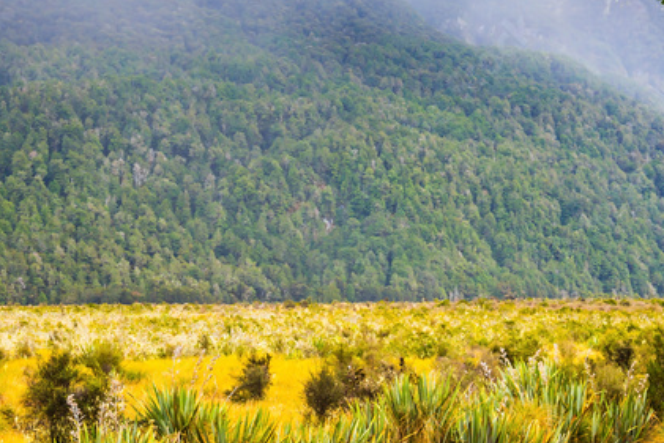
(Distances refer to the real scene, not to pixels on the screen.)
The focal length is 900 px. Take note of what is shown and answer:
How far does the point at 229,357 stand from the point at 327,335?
27.1ft

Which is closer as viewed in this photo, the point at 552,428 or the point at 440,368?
the point at 552,428

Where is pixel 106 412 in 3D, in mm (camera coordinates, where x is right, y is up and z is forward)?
(-2864, -2395, 11418)

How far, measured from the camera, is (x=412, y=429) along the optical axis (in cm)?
1280

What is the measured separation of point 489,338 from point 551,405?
42.9 feet

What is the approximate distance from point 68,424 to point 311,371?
22.3 feet

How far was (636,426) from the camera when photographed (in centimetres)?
1466

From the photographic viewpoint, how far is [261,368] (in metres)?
18.8

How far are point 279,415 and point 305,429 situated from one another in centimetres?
193

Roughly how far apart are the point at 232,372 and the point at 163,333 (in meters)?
14.8

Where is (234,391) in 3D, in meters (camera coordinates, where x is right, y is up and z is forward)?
(-1.97, -3.34, 18.04)

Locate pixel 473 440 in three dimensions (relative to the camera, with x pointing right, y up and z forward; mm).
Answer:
(1914, -2991, 12871)

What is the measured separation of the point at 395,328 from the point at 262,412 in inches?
934

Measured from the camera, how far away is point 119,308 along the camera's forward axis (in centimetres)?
6641

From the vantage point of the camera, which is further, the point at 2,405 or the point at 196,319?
the point at 196,319

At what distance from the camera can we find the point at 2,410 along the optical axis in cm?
1508

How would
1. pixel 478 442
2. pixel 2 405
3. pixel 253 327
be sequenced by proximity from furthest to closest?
pixel 253 327, pixel 2 405, pixel 478 442

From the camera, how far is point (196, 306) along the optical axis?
67.1m

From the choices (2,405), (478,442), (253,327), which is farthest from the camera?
(253,327)

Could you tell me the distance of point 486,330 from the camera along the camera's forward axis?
3268 centimetres

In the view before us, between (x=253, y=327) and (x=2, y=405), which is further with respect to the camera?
(x=253, y=327)

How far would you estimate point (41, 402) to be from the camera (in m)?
13.9

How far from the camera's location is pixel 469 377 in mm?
17482
